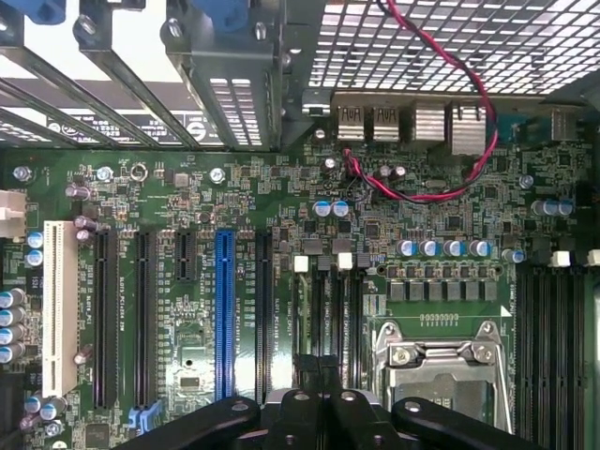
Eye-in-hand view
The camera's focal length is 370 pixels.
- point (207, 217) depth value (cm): 19.7
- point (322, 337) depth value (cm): 19.9
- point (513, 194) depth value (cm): 20.8
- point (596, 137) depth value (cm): 20.9
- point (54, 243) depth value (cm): 18.1
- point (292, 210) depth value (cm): 20.0
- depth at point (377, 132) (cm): 18.7
